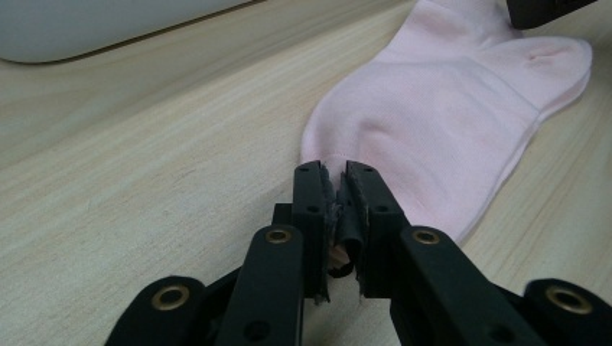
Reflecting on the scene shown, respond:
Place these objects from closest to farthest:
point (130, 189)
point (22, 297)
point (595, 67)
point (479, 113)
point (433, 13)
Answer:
point (22, 297) → point (130, 189) → point (479, 113) → point (433, 13) → point (595, 67)

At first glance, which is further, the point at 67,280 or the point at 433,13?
the point at 433,13

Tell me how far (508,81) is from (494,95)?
24 mm

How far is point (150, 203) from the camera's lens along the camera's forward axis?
0.109 metres

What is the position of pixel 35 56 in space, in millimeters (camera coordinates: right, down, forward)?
(-113, -49, 130)

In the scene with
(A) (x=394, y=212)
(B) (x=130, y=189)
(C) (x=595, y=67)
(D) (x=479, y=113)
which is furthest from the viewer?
(C) (x=595, y=67)

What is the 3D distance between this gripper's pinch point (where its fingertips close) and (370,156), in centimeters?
1.9

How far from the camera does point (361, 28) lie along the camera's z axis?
0.183m

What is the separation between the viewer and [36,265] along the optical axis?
9.4 centimetres

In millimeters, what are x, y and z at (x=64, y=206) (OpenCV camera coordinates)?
(-82, 11, 105)

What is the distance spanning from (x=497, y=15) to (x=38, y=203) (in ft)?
0.810

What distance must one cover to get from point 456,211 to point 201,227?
89 millimetres

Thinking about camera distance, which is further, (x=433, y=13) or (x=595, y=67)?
(x=595, y=67)

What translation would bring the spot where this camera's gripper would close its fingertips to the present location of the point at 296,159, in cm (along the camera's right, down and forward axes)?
(-1.3, -1.3, 1.4)

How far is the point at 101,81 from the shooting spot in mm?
136

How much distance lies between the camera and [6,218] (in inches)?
3.95

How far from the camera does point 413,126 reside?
122 millimetres

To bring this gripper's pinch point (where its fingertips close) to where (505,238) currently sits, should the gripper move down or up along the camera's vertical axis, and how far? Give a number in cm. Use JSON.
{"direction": "down", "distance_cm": 1.8}

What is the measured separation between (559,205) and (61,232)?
0.190 meters

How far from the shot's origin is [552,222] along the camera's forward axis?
0.418 ft

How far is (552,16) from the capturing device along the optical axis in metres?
0.172

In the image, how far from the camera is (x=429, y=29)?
6.72 inches

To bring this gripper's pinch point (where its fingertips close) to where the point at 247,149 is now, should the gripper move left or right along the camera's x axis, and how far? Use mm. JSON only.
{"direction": "left", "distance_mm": 33}

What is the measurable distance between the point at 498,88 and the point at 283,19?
12.0 cm

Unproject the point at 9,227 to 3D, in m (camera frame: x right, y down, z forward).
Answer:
(-0.094, 0.017, 0.099)

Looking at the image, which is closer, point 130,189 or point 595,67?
point 130,189

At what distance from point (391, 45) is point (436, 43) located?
0.024m
